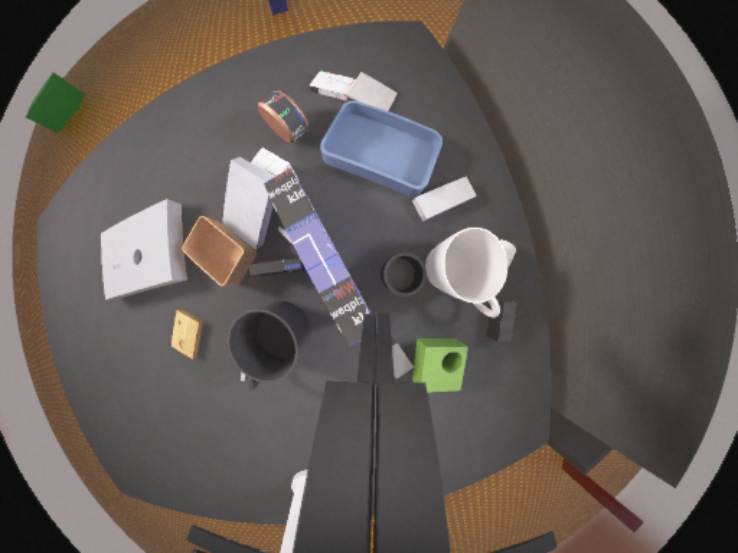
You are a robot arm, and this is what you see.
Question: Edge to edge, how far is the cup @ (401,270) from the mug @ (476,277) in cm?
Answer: 0.8 cm

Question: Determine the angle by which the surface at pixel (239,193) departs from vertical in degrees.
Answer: 47°

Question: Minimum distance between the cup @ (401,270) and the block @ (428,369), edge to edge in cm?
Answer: 7.2 cm

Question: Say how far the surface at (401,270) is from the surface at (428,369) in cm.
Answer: 14.4 cm

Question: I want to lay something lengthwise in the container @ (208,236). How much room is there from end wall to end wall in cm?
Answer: 9.1 cm

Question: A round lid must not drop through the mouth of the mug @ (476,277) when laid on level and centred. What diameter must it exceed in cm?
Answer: 8.4 cm

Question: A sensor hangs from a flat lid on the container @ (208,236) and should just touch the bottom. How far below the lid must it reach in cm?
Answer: 4.6 cm

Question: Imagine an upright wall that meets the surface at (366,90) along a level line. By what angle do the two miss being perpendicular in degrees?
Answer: 20°

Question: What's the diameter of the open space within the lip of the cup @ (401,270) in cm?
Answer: 4.7 cm

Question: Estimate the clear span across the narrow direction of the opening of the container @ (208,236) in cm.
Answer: 5.7 cm

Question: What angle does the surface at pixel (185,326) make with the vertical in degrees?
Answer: 88°

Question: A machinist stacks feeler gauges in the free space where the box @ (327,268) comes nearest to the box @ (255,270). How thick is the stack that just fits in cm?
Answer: 1.3 cm

